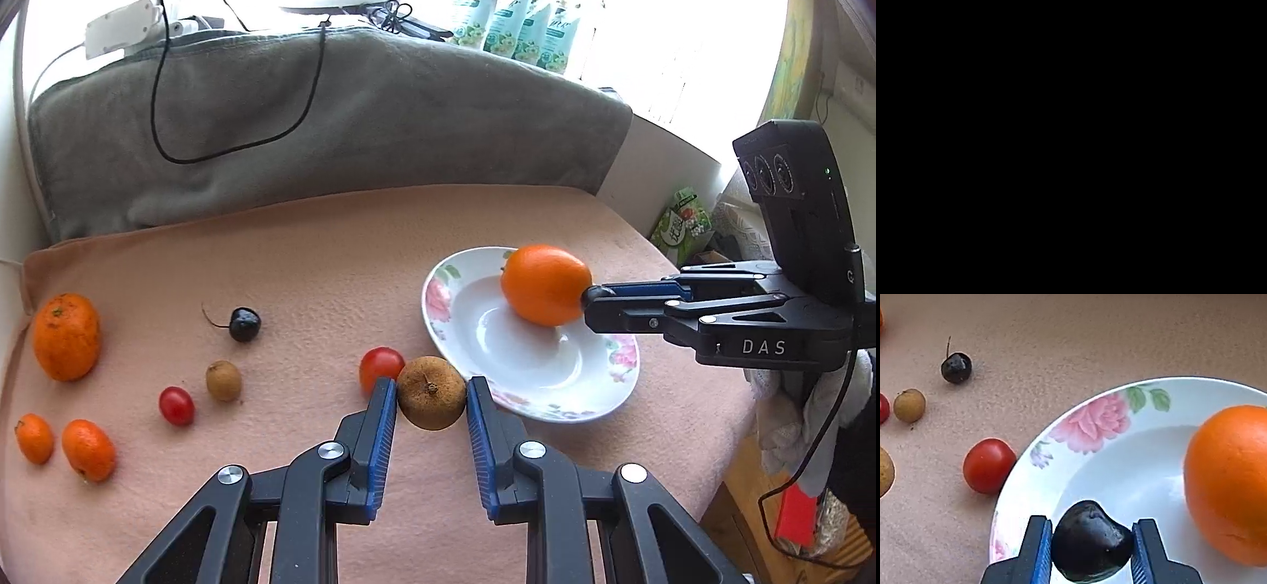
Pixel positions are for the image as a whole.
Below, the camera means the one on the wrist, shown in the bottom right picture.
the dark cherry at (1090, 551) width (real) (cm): 2.2
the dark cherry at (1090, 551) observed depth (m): 0.112
